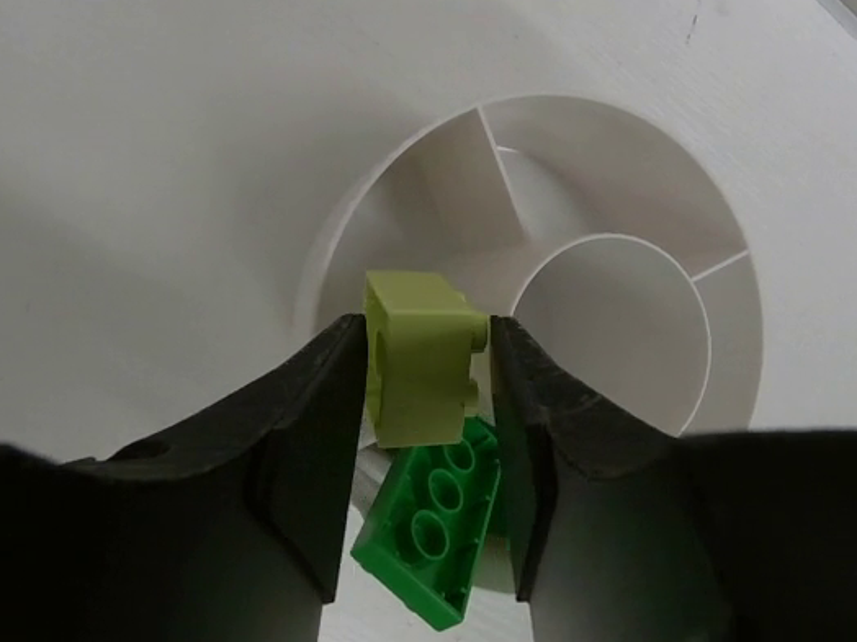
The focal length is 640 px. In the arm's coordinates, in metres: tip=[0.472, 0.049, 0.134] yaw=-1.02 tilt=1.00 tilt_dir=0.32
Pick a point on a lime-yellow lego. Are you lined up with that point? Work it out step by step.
Lime-yellow lego: pixel (417, 356)
Going straight down, the gripper lands at: (424, 328)
Offset right in the image: about -0.005 m
Offset up in the image: about -0.005 m
Image right, in the arm's axes = (cos(yaw), sin(yaw)) = (cos(-1.02), sin(-1.02)) = (0.523, -0.852)
Image up, in the arm's axes = (-sin(yaw), cos(yaw)) = (0.852, 0.523)
Move = offset right * image right + offset up * image up = -0.005 * (0.523, -0.852) + (-0.005) * (0.852, 0.523) = (-0.007, 0.002) m
New position = tip + move = (0.472, 0.049) + (-0.007, 0.002) = (0.465, 0.051) m
Distance to move = sqrt((-0.007)^2 + 0.002^2) = 0.007 m
Lined up (within 0.02 m)? 0.007 < 0.02, so yes
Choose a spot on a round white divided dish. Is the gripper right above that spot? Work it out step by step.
Round white divided dish: pixel (690, 399)
Going straight down, the gripper lands at: (424, 328)
Offset right in the image: about 0.077 m
Offset up in the image: about -0.022 m
Image right, in the arm's axes = (cos(yaw), sin(yaw)) = (cos(-1.02), sin(-1.02)) = (0.523, -0.852)
Image up, in the arm's axes = (-sin(yaw), cos(yaw)) = (0.852, 0.523)
Move = offset right * image right + offset up * image up = 0.077 * (0.523, -0.852) + (-0.022) * (0.852, 0.523) = (0.022, -0.077) m
New position = tip + move = (0.472, 0.049) + (0.022, -0.077) = (0.494, -0.028) m
Distance to move = sqrt(0.022^2 + (-0.077)^2) = 0.080 m
Lined up (within 0.02 m)? 0.080 >= 0.02, so no
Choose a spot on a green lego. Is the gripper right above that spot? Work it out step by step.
Green lego: pixel (432, 520)
Going straight down, the gripper lands at: (424, 328)
Offset right in the image: about 0.009 m
Offset up in the image: about -0.052 m
Image right, in the arm's axes = (cos(yaw), sin(yaw)) = (cos(-1.02), sin(-1.02)) = (0.523, -0.852)
Image up, in the arm's axes = (-sin(yaw), cos(yaw)) = (0.852, 0.523)
Move = offset right * image right + offset up * image up = 0.009 * (0.523, -0.852) + (-0.052) * (0.852, 0.523) = (-0.040, -0.035) m
New position = tip + move = (0.472, 0.049) + (-0.040, -0.035) = (0.432, 0.014) m
Distance to move = sqrt((-0.040)^2 + (-0.035)^2) = 0.053 m
Lined up (within 0.02 m)? 0.053 >= 0.02, so no
